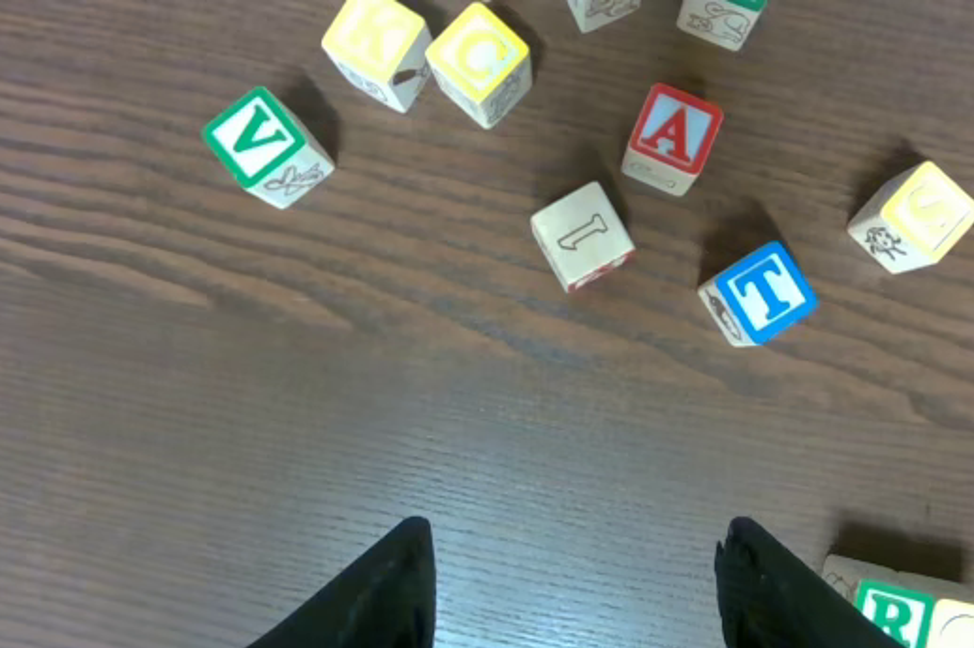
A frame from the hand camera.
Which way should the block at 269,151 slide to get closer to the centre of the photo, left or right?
Right.
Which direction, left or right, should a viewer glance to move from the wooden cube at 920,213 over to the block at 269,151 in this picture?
Left.
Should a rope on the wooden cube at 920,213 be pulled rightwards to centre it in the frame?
No.
